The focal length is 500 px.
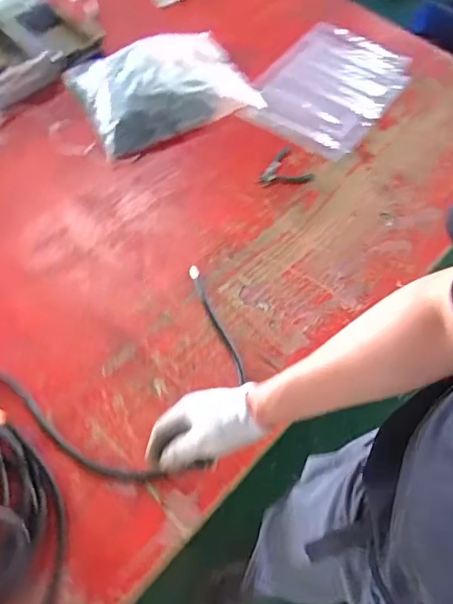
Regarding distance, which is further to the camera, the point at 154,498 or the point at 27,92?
the point at 27,92

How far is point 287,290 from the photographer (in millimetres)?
909

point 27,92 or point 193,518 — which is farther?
point 27,92

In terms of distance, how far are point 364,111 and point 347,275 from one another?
0.478 m

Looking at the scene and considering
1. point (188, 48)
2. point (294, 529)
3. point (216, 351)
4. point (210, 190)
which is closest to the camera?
point (294, 529)

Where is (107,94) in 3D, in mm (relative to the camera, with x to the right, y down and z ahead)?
(-244, -432, 1088)

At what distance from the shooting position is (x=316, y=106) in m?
1.150

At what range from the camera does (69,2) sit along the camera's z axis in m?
1.303

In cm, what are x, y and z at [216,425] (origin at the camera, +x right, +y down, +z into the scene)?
(-1.0, 13.7, 55.8)

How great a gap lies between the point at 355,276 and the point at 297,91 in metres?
0.512

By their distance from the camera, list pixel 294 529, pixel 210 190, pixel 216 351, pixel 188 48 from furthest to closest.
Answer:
pixel 188 48 → pixel 210 190 → pixel 216 351 → pixel 294 529

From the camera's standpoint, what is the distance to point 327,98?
1.176 metres

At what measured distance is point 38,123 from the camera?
1112mm

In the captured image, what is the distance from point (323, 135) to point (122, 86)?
1.431 ft

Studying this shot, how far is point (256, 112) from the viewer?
44.35 inches

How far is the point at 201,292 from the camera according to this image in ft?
2.993

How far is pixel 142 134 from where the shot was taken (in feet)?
3.522

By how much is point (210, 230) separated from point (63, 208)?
28.6cm

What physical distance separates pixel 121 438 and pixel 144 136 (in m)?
0.624

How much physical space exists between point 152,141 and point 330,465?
2.476 ft

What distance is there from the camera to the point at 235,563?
132.4cm

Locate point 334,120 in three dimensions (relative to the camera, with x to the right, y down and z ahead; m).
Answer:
(0.246, -0.408, 1.129)

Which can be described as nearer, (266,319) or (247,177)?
(266,319)
